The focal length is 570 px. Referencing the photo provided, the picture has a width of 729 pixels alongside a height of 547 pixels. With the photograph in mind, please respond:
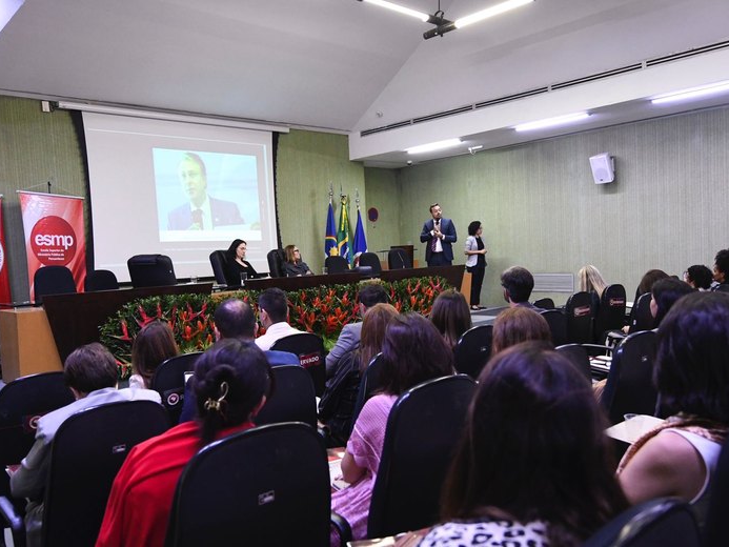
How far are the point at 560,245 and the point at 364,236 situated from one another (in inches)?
132

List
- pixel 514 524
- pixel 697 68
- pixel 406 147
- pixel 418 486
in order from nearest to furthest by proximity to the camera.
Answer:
pixel 514 524
pixel 418 486
pixel 697 68
pixel 406 147

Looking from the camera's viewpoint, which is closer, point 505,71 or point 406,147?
point 505,71

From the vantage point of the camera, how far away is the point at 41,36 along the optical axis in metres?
6.18

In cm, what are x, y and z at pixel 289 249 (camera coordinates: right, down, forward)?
(-94, -30, 717)

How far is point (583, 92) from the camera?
7150mm

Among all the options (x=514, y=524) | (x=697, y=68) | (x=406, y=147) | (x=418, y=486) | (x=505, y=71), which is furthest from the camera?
(x=406, y=147)

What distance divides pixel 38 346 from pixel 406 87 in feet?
22.3

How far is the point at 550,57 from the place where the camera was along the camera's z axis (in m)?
7.42

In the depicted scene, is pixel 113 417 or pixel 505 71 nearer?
pixel 113 417

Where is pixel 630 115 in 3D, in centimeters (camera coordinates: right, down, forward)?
(361, -215, 763)

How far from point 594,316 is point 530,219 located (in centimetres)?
479

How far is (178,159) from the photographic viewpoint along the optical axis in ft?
26.4

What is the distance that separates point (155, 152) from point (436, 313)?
6030 mm

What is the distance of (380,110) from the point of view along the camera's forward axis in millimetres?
9646

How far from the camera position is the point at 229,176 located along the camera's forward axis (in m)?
8.58

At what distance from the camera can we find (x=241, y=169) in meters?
8.73

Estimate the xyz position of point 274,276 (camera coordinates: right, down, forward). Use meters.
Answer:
(-1.15, 0.03, 7.21)

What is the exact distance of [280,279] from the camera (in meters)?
5.37

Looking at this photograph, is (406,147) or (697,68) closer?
(697,68)

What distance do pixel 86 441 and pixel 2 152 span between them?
6257 mm

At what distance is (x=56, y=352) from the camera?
4349mm

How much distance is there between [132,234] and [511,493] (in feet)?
24.7
